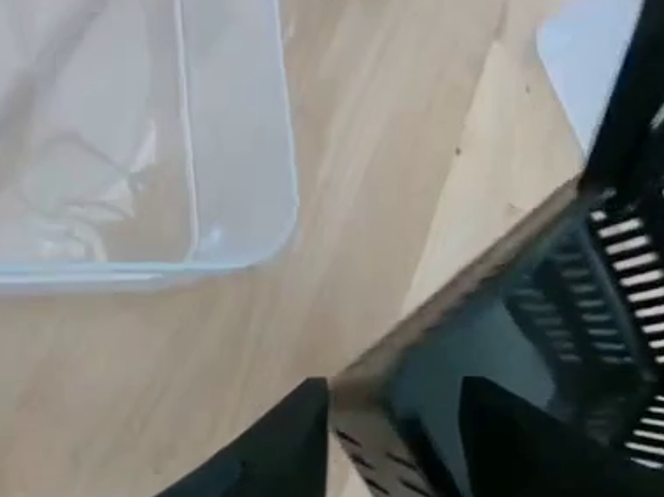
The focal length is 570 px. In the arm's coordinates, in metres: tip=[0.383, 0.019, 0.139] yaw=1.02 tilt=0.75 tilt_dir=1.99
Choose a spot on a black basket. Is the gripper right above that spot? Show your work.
Black basket: pixel (654, 310)
Going straight down, the gripper lands at: (201, 420)
Gap right in the picture ≈ 0.143 m
Gap up in the picture ≈ 0.041 m
Picture right, in the arm's axes = (cos(yaw), sin(yaw)) = (cos(1.02), sin(1.02)) = (0.523, 0.852)
Picture up, in the arm's axes = (-sin(yaw), cos(yaw)) = (-0.852, 0.523)
Move = gap right · picture right + gap up · picture up = 0.143 · (0.523, 0.852) + 0.041 · (-0.852, 0.523) = (0.040, 0.143) m
Target = tip + move = (0.383, 0.019) + (0.040, 0.143) = (0.423, 0.162) m
Length of the move = √(0.040² + 0.143²) = 0.148 m
Lined up (within 0.02 m)? 0.148 ≥ 0.02, so no
